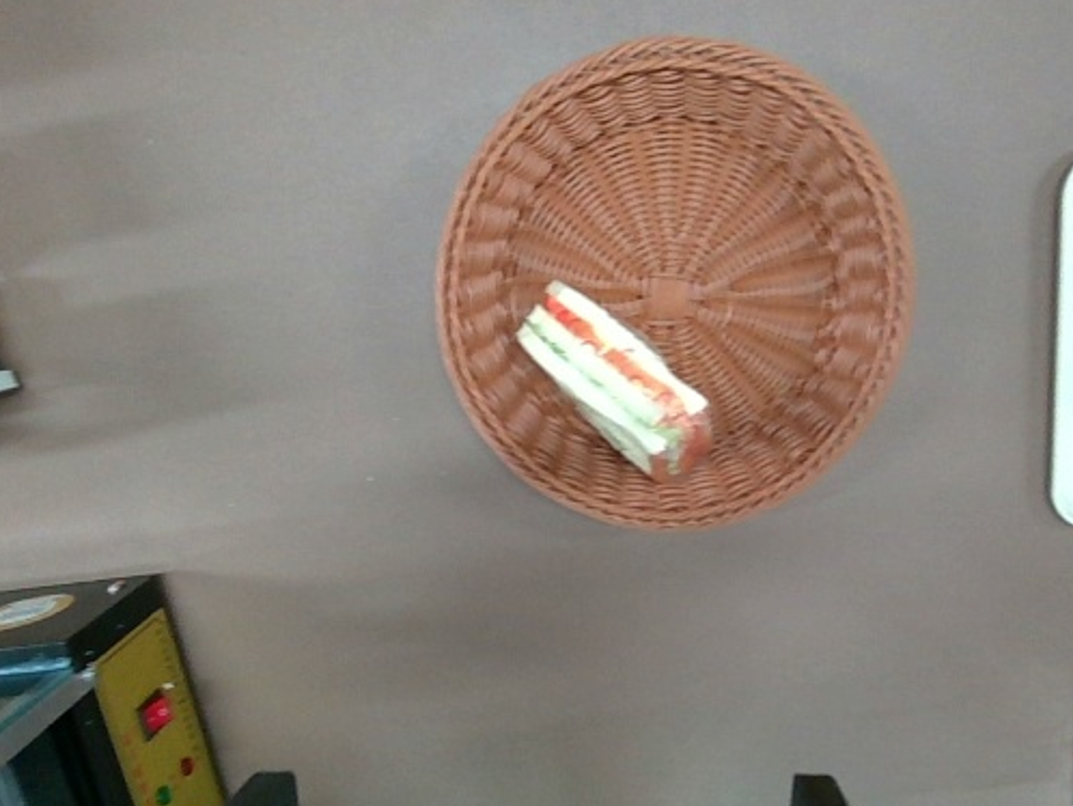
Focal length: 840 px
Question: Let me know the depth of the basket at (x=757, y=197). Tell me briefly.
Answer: 21.2 inches, roughly.

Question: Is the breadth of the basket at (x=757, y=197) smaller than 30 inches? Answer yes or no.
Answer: Yes

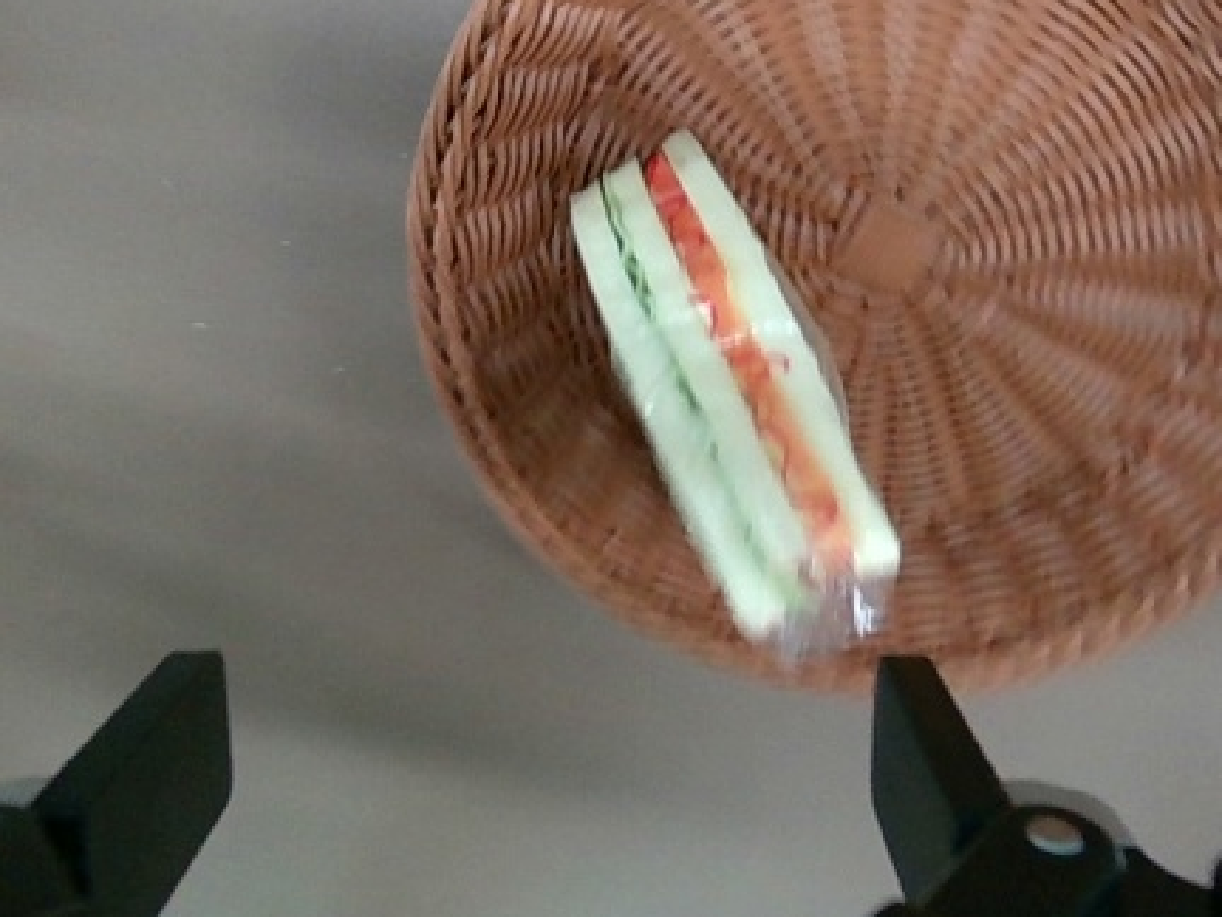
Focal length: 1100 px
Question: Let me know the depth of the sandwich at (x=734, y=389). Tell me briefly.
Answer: 11.8 inches, roughly.

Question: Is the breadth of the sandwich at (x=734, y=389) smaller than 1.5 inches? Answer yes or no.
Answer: No

